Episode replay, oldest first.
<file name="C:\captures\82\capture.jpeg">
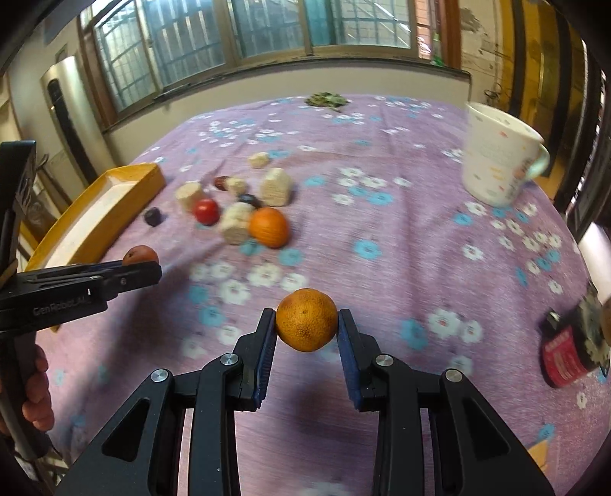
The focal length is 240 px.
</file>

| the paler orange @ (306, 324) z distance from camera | 102 millimetres |
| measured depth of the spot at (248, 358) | 78 millimetres |
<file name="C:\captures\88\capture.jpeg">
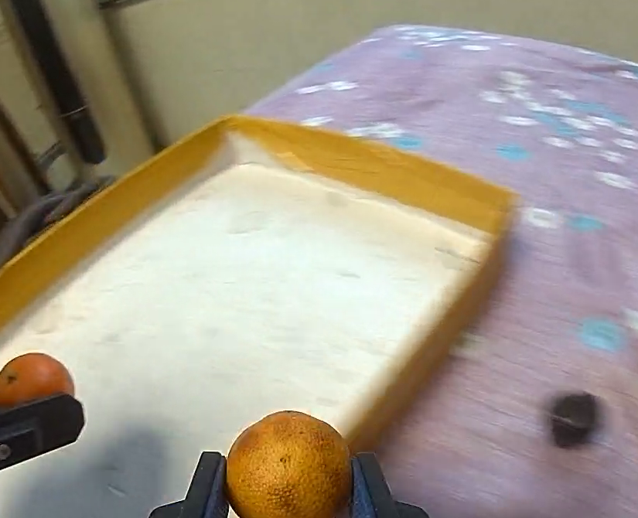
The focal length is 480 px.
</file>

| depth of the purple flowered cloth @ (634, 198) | 287 millimetres |
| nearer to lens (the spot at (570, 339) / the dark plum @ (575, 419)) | the dark plum @ (575, 419) |
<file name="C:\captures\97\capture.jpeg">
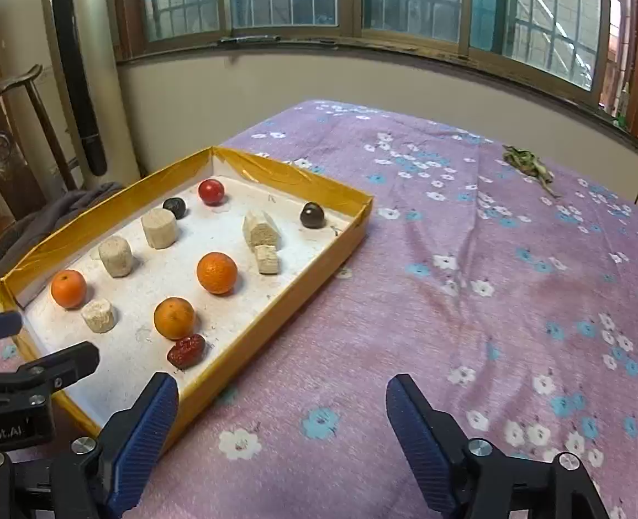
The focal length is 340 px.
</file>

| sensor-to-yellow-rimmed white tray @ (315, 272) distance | 261 millimetres |
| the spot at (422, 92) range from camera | 1178 millimetres |
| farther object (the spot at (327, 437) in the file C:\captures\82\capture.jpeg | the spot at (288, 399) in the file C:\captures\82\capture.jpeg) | the spot at (288, 399) in the file C:\captures\82\capture.jpeg |
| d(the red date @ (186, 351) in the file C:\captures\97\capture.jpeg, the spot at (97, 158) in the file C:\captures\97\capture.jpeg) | 1833 millimetres |
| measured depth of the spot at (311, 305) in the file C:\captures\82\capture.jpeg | 106 millimetres |
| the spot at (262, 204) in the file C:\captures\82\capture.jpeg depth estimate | 245 millimetres |
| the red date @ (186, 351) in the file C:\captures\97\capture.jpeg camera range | 212 millimetres |
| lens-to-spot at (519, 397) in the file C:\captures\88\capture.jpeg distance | 191 millimetres |
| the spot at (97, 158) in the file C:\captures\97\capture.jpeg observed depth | 1522 millimetres |
